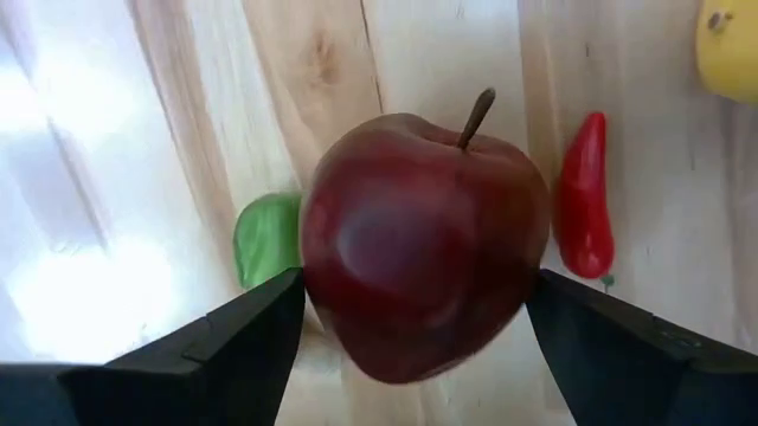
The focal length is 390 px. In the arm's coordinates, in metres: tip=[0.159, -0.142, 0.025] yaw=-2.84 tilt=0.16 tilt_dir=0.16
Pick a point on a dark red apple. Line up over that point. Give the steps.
Dark red apple: pixel (422, 237)
Spot straight below the gripper: (417, 283)
Offset right in the picture: about 0.002 m
Offset up in the picture: about 0.024 m
Picture right, in the arm's axes = (cos(yaw), sin(yaw)) = (cos(-2.84), sin(-2.84)) = (-0.955, -0.297)
Picture up, in the arm's axes = (-sin(yaw), cos(yaw)) = (0.297, -0.955)
Move = offset right * picture right + offset up * picture up = 0.002 * (-0.955, -0.297) + 0.024 * (0.297, -0.955) = (0.005, -0.024) m
Target = tip + move = (0.159, -0.142) + (0.005, -0.024) = (0.164, -0.166) m
Distance to move = sqrt(0.005^2 + (-0.024)^2) = 0.025 m
Lined up already (within 0.02 m)? 0.025 >= 0.02, so no
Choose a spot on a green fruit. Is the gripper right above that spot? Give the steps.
Green fruit: pixel (267, 237)
Spot straight below the gripper: (417, 283)
Offset right in the picture: about -0.052 m
Offset up in the picture: about 0.005 m
Picture right, in the arm's axes = (cos(yaw), sin(yaw)) = (cos(-2.84), sin(-2.84)) = (-0.955, -0.297)
Picture up, in the arm's axes = (-sin(yaw), cos(yaw)) = (0.297, -0.955)
Move = offset right * picture right + offset up * picture up = -0.052 * (-0.955, -0.297) + 0.005 * (0.297, -0.955) = (0.051, 0.011) m
Target = tip + move = (0.159, -0.142) + (0.051, 0.011) = (0.210, -0.131) m
Distance to move = sqrt(0.051^2 + 0.011^2) = 0.052 m
Lined up (within 0.02 m)? 0.052 >= 0.02, so no
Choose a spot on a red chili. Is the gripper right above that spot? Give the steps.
Red chili: pixel (588, 202)
Spot straight below the gripper: (417, 283)
Offset right in the picture: about 0.051 m
Offset up in the picture: about 0.019 m
Picture right, in the arm's axes = (cos(yaw), sin(yaw)) = (cos(-2.84), sin(-2.84)) = (-0.955, -0.297)
Picture up, in the arm's axes = (-sin(yaw), cos(yaw)) = (0.297, -0.955)
Move = offset right * picture right + offset up * picture up = 0.051 * (-0.955, -0.297) + 0.019 * (0.297, -0.955) = (-0.043, -0.033) m
Target = tip + move = (0.159, -0.142) + (-0.043, -0.033) = (0.116, -0.175) m
Distance to move = sqrt((-0.043)^2 + (-0.033)^2) = 0.054 m
Lined up (within 0.02 m)? 0.054 >= 0.02, so no
